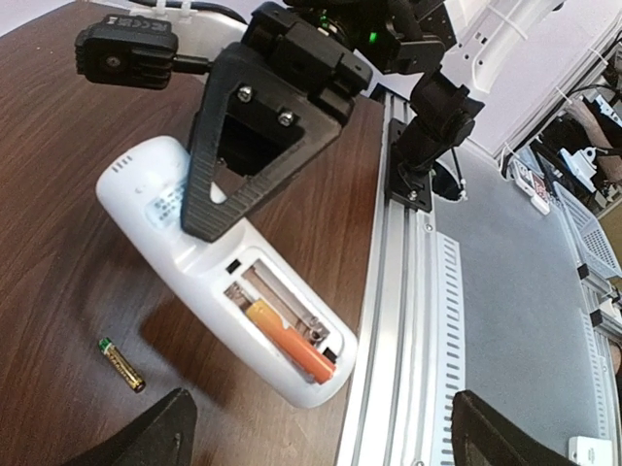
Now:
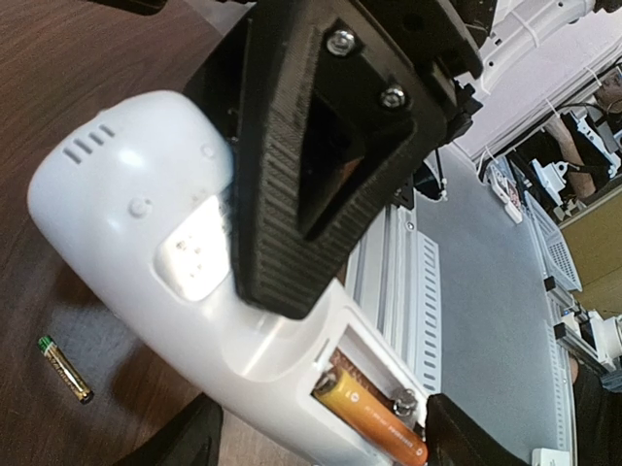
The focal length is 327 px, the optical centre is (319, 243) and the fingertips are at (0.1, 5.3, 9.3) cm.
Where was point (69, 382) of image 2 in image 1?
[124, 374]
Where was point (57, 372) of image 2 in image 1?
[115, 367]
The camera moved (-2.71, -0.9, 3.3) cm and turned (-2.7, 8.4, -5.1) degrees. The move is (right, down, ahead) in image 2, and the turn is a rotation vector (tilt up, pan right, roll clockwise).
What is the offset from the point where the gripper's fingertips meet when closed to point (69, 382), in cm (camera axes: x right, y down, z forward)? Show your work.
In image 1: (124, 374)
Lens distortion: too large to triangulate
Estimated depth ~ 13.3 cm
Right of the camera ~ -13.8 cm
Down from the camera ~ 7.7 cm
Offset = (right, down, depth) - fingertips = (-13.8, 7.7, 13.3) - (0.1, 5.3, 9.3) = (-13.9, 2.4, 4.0) cm
Between the fingers? no
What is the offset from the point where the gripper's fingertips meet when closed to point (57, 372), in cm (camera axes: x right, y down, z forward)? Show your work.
In image 1: (115, 367)
Lens distortion: too large to triangulate
Estimated depth ~ 13.6 cm
Right of the camera ~ -15.0 cm
Down from the camera ~ 7.4 cm
Offset = (right, down, depth) - fingertips = (-15.0, 7.4, 13.6) - (0.1, 5.3, 9.3) = (-15.1, 2.1, 4.3) cm
Between the fingers? no
